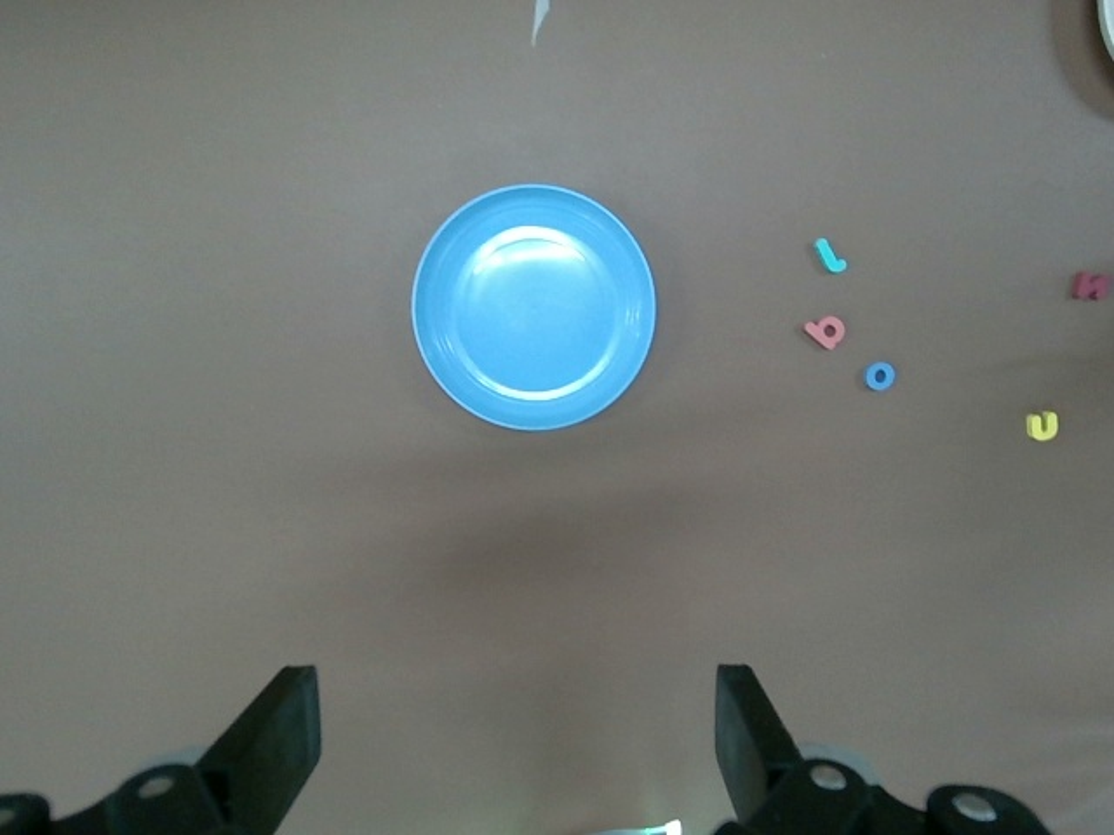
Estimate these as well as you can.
How wide must the gripper open to fit around the blue plate? Tell me briefly. Answer: The blue plate is roughly 198 mm across.
